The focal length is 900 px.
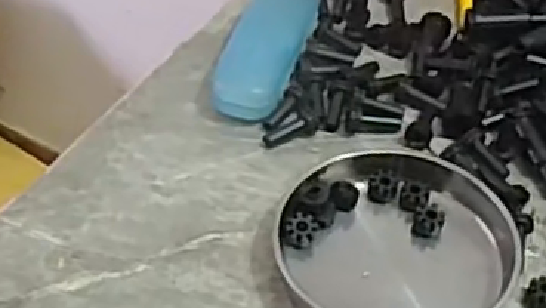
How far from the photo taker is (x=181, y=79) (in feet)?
2.19

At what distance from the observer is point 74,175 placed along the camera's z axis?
59.3 centimetres

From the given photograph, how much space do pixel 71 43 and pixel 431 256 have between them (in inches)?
43.82

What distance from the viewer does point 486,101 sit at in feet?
2.13

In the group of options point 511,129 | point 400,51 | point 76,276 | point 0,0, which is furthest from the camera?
point 0,0

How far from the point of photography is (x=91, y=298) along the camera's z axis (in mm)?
523

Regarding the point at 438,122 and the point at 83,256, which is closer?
the point at 83,256

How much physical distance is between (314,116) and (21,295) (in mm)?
230

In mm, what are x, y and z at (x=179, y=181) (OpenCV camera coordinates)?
(-61, 18, 591)

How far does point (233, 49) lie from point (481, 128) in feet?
0.60

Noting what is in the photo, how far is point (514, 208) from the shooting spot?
0.57 m

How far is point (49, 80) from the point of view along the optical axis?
156.3 cm

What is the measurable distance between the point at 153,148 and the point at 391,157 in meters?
0.16

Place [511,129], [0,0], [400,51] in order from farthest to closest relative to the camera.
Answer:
[0,0] > [400,51] > [511,129]

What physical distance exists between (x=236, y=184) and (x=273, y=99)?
0.07 meters

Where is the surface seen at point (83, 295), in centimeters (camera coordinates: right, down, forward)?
(-11.0, 8.2, 52.4)

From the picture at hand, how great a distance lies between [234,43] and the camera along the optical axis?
651 millimetres

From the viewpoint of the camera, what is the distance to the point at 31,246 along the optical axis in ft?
1.81

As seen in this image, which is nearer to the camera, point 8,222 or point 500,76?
point 8,222

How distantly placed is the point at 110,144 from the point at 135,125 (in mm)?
25

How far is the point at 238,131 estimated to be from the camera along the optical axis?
2.041 feet

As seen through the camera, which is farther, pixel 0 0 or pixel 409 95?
pixel 0 0

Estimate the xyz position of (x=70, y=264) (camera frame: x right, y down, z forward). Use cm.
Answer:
(-12.2, 6.6, 54.2)
